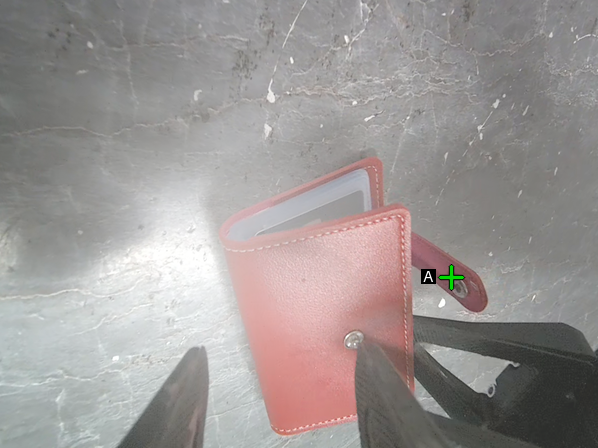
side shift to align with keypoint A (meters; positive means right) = 0.079
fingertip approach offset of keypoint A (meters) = 0.059
